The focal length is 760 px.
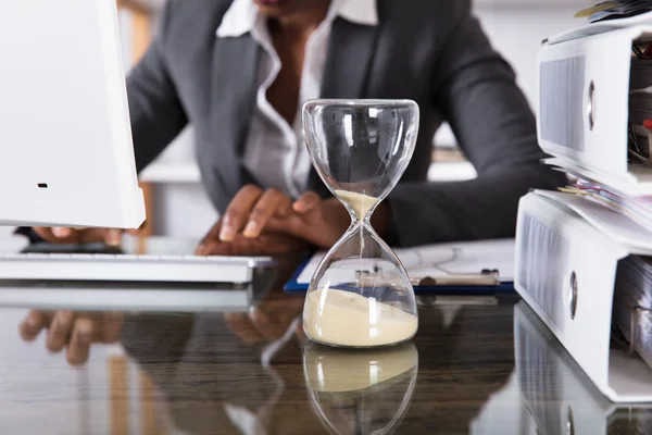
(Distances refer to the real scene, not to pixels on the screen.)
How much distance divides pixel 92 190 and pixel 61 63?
0.36 ft

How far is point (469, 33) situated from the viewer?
5.37 feet

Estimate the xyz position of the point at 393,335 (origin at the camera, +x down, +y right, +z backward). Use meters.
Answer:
(0.09, 0.05, -0.58)

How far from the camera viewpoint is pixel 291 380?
52 cm

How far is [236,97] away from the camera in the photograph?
1640 millimetres

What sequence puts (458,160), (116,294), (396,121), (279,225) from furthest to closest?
1. (458,160)
2. (279,225)
3. (116,294)
4. (396,121)

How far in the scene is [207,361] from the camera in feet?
1.85

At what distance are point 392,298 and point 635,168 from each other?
196 millimetres

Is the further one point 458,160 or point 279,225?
point 458,160

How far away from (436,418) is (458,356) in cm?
13

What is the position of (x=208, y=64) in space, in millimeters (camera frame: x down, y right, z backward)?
(-347, -268, -1735)

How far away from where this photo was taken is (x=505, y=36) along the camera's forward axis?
310 centimetres

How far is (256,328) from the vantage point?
0.66 m

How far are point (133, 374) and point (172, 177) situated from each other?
8.83ft

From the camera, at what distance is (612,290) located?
47 centimetres

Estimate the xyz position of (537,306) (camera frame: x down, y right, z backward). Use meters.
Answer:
(0.08, 0.19, -0.68)

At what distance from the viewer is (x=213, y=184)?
178 centimetres

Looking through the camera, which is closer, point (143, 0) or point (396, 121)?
point (396, 121)

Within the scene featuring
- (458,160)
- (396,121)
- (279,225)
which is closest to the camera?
(396,121)

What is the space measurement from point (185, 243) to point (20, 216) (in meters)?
0.48

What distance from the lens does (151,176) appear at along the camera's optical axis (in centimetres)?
316

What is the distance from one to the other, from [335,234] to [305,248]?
0.28 feet

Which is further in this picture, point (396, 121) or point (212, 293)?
point (212, 293)
